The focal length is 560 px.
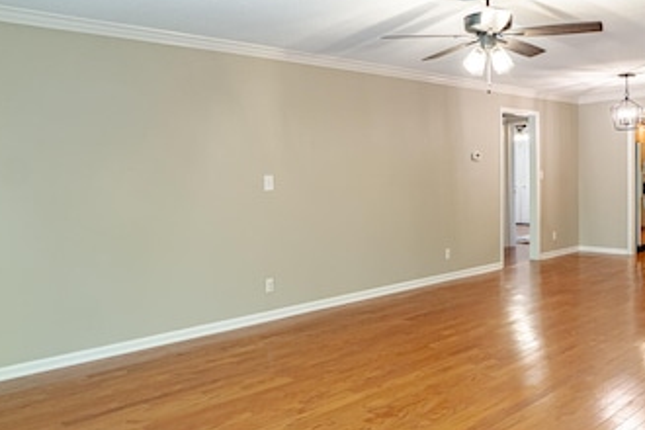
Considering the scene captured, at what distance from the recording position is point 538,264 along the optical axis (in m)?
7.56

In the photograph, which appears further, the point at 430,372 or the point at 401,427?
the point at 430,372

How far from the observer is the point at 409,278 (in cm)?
632

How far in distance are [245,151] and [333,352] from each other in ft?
6.23

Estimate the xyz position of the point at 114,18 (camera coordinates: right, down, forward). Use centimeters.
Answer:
(-148, -143, 419)

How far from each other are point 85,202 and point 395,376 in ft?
8.38

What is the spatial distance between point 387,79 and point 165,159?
2.55 m

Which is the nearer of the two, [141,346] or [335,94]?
[141,346]

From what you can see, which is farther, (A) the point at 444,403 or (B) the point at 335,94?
(B) the point at 335,94

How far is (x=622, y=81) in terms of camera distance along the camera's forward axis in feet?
22.0

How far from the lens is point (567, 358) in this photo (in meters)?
3.90

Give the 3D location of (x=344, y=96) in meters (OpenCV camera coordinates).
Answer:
(0.25, -1.21, 5.64)

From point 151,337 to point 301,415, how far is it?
1857 millimetres

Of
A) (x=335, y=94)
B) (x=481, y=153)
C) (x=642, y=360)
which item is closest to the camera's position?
(x=642, y=360)

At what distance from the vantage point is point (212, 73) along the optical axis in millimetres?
4839

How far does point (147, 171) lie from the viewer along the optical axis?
458 cm

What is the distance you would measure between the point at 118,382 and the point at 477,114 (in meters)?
4.97

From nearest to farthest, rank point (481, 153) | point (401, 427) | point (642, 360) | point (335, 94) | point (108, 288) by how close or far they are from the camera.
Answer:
point (401, 427)
point (642, 360)
point (108, 288)
point (335, 94)
point (481, 153)

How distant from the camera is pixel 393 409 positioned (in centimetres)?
330

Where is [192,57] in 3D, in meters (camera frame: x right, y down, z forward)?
(-1.05, -1.31, 4.73)

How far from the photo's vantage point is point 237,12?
395 centimetres

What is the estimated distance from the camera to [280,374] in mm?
3967

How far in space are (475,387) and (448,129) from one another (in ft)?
12.3
